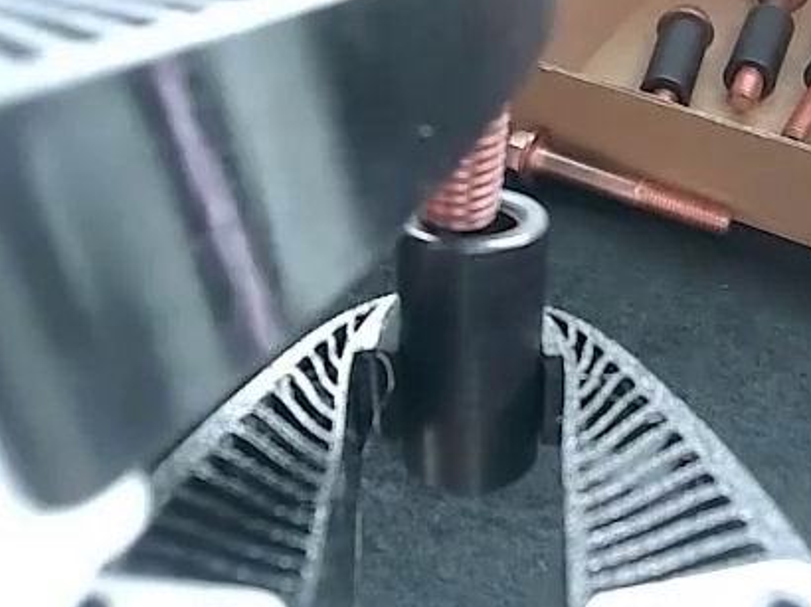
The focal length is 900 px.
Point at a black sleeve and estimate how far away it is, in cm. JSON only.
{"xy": [473, 299], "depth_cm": 10.6}
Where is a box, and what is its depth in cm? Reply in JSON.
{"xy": [790, 190], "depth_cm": 26.4}
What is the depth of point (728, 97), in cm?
32.3
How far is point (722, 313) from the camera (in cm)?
27.2
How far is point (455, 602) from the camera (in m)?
0.225
